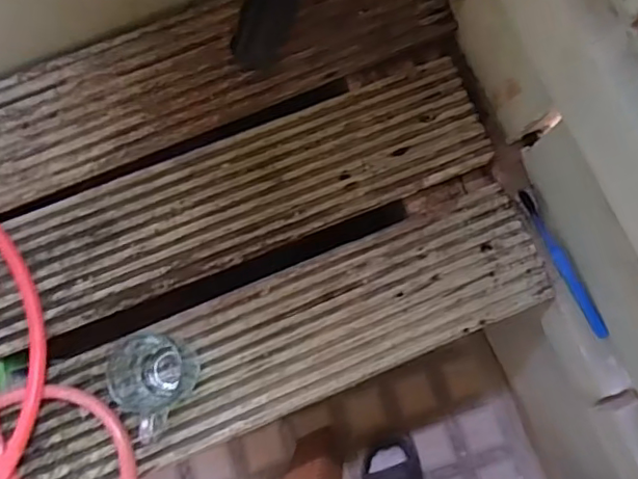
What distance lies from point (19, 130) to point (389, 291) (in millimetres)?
449

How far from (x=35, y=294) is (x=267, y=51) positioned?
36.6cm

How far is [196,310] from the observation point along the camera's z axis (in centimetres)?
66.3

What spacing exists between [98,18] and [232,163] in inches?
8.41

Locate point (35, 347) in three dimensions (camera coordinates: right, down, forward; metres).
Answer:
(-0.294, 0.112, 0.641)

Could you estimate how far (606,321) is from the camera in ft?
2.10

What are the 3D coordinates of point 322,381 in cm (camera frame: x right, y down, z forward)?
(0.5, 15.0, 63.7)

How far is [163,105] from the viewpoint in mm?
673

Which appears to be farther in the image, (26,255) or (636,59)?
(26,255)

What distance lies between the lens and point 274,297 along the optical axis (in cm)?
65.8

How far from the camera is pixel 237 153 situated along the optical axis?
0.68m

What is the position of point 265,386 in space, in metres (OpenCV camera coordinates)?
(-0.057, 0.157, 0.650)

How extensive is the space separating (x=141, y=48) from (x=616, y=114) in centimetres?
51.2

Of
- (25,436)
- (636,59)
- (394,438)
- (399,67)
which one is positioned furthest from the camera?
(394,438)

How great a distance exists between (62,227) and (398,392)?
71.2 cm

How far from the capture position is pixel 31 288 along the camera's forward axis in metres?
0.66

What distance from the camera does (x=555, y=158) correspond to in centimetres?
62.5

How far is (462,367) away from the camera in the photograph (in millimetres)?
1156

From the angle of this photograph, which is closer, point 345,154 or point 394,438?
point 345,154

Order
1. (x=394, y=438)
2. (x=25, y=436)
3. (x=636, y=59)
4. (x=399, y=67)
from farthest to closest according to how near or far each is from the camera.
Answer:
(x=394, y=438), (x=399, y=67), (x=25, y=436), (x=636, y=59)

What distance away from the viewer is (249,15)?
2.126ft

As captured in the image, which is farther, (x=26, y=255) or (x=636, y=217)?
(x=26, y=255)

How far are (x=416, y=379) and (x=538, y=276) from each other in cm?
55.7
